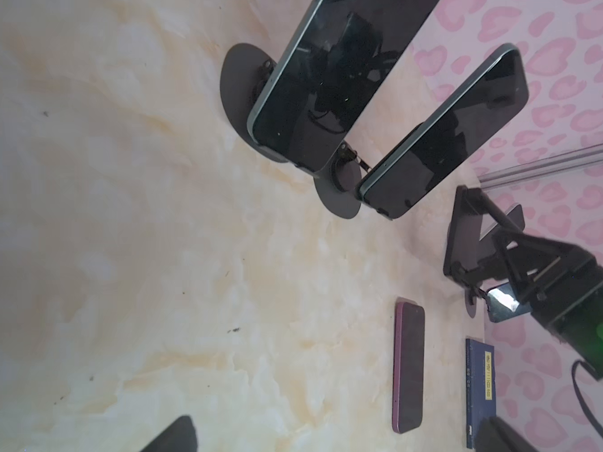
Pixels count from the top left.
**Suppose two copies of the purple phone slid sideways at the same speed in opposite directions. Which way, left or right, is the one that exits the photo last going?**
left

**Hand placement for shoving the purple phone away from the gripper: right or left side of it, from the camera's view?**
left

